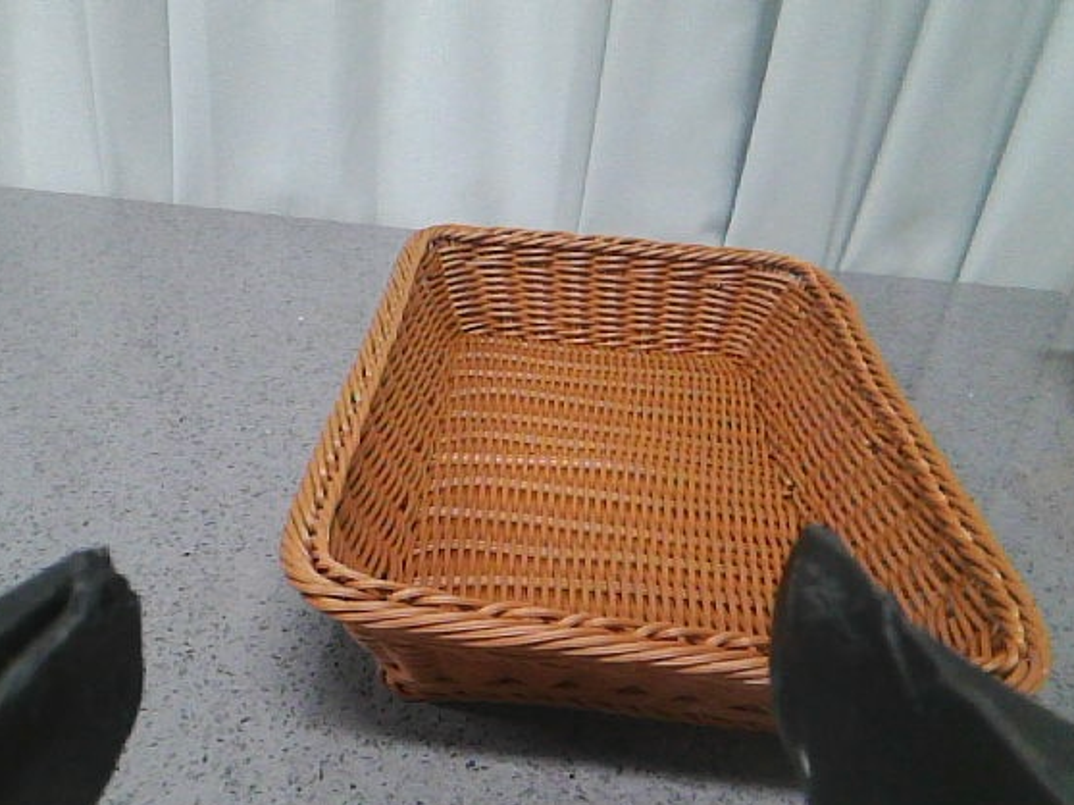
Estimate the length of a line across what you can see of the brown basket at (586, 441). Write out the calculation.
Real span ≈ 24.3 cm
Opposite edges: (316, 450), (972, 507)
Span in pixels = √((972 − 316)² + (507 − 450)²) = 658 px
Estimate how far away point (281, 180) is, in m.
0.727
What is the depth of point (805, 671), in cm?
9.6
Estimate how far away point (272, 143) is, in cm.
71.2
